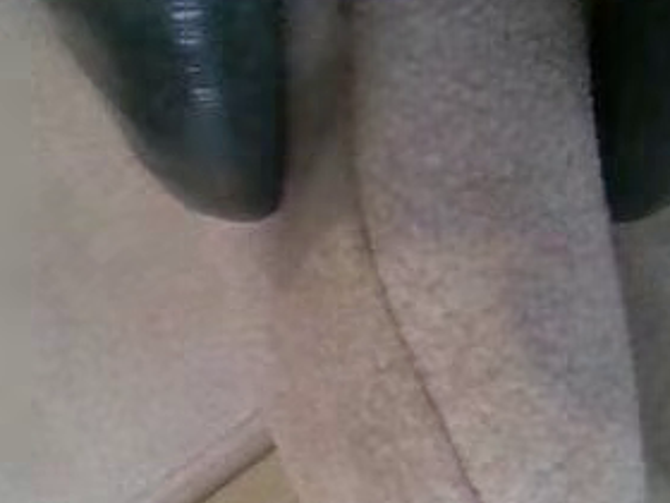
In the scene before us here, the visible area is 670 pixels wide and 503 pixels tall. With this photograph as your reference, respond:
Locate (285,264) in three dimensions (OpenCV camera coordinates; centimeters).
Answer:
(-0.4, 0.1, 8.5)

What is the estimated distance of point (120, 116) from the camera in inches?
2.99

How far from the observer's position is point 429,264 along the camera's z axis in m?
0.07

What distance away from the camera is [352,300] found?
7.9cm

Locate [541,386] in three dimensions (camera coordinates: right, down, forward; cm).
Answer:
(1.6, 1.1, 7.6)

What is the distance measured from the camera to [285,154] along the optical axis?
8.1cm

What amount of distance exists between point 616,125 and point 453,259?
0.055 ft

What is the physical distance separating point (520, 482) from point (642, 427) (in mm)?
16

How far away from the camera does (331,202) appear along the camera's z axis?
0.08m

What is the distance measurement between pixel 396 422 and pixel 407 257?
0.02 metres

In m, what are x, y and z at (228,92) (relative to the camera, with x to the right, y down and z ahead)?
(-0.008, -0.012, 0.072)

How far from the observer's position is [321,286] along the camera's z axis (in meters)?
0.08

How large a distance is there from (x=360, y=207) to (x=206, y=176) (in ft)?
0.04

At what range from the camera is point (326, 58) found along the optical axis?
0.08 m

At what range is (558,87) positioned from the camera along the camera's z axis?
75 millimetres

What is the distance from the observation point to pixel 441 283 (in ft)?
0.24
